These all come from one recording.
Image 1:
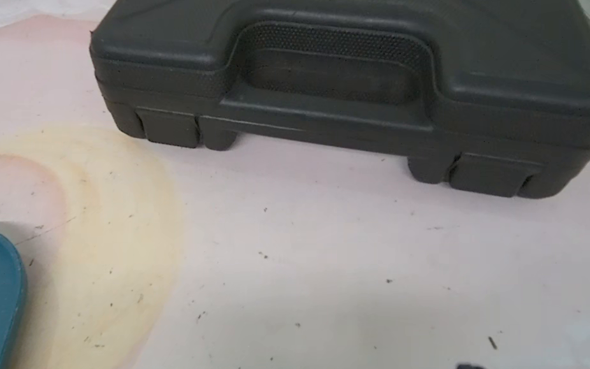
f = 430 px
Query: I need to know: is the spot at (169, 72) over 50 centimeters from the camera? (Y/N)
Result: N
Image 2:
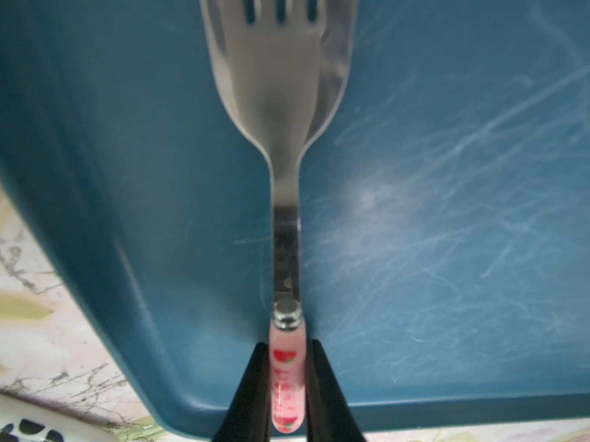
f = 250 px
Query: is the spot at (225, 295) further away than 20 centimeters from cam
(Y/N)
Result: N
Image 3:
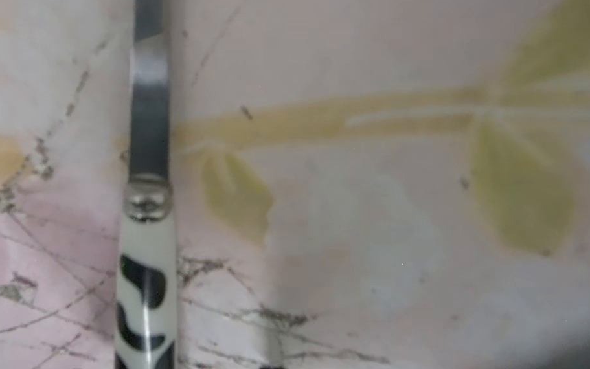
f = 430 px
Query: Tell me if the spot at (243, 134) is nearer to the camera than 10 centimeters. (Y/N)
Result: Y
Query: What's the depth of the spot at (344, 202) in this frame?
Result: Around 8.6 centimeters
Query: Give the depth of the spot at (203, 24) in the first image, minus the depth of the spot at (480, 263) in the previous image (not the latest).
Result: 11.4 centimeters
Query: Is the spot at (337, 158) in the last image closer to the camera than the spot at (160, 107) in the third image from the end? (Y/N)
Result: Y
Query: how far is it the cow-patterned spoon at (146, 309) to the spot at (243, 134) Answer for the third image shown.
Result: Around 3.5 centimeters
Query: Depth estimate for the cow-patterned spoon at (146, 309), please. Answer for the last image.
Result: Around 7.8 centimeters
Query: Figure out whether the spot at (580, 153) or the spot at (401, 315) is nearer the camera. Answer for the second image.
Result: The spot at (580, 153)
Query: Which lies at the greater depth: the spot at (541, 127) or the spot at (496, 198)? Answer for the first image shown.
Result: The spot at (496, 198)
